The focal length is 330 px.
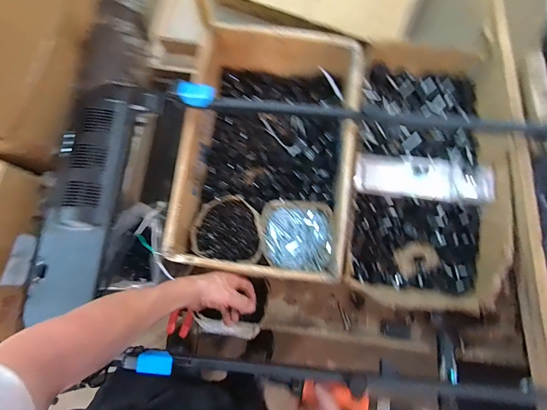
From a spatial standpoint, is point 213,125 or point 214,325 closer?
point 214,325

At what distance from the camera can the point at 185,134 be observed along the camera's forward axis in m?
0.659

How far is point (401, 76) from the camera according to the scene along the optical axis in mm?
848

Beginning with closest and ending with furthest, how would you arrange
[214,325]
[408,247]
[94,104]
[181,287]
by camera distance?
[181,287] < [94,104] < [214,325] < [408,247]

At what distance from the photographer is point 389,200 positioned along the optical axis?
29.64 inches

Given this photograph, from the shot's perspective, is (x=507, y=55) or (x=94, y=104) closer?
(x=94, y=104)

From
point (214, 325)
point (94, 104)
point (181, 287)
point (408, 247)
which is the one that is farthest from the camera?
point (408, 247)

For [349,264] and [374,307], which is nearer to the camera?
[349,264]

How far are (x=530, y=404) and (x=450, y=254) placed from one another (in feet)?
1.093

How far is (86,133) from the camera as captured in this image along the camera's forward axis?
23.90 inches

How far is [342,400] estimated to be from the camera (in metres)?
0.570

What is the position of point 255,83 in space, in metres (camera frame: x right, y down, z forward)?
(-0.045, -0.312, 0.844)

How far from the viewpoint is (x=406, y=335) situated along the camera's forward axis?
807 millimetres

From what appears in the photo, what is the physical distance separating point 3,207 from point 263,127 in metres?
0.561

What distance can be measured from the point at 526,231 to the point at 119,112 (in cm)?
82.6

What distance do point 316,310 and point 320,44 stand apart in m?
0.625

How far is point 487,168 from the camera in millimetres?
731

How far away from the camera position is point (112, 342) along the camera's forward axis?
439 millimetres

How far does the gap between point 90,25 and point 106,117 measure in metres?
0.258

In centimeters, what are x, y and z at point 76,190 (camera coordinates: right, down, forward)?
(-34.6, -2.6, 57.7)

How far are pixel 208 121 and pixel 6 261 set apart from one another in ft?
1.675

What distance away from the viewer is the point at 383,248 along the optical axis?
30.80 inches

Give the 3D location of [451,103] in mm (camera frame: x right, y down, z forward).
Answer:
(453, -258, 832)
